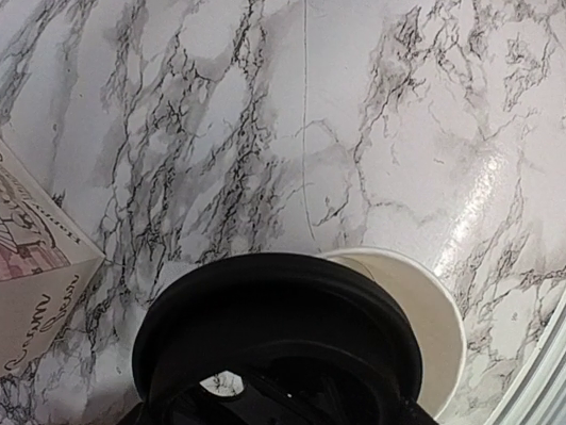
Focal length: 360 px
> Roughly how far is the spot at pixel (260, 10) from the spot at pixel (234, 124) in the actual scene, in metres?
0.091 m
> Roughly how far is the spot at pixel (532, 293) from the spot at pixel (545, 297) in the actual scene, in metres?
0.015 m
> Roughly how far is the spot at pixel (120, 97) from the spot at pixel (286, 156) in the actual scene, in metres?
0.133 m
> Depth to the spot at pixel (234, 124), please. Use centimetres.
23.7 cm
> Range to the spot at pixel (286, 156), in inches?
9.2 in
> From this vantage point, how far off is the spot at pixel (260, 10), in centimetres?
23.7 cm
